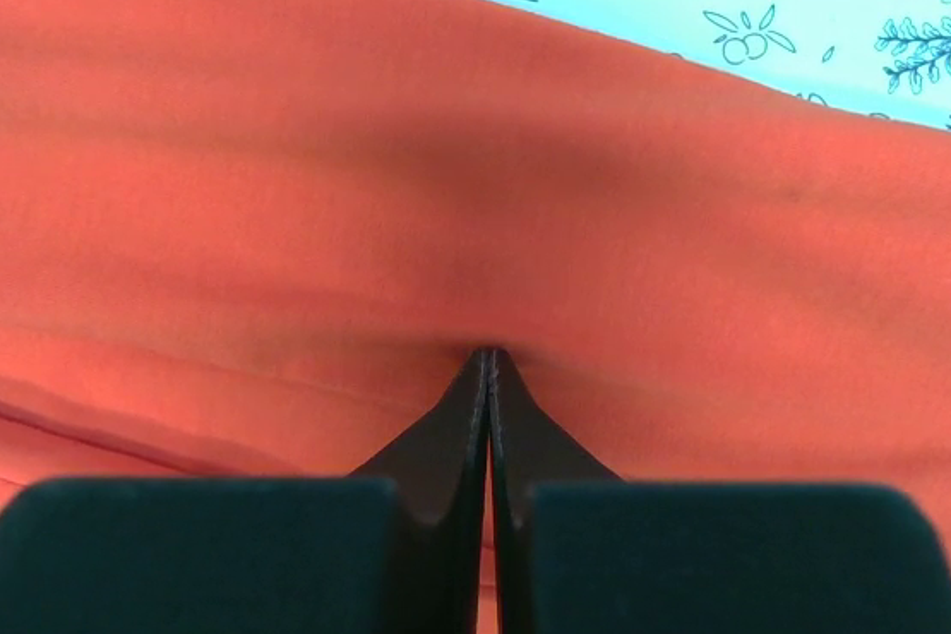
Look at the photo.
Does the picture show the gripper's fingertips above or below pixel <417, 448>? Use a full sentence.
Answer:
In the picture, the gripper's fingertips are above pixel <417, 448>.
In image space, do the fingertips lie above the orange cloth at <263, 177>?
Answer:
No.
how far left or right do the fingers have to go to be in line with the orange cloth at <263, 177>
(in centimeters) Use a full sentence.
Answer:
The TCP must translate sideways to align with the orange cloth at <263, 177>, by 4.8 centimeters to the left.
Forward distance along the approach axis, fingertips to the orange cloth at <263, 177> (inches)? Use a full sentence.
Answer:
Projected onto the approach axis, the distance from the fingertips to the orange cloth at <263, 177> comes to 1.1 inches.
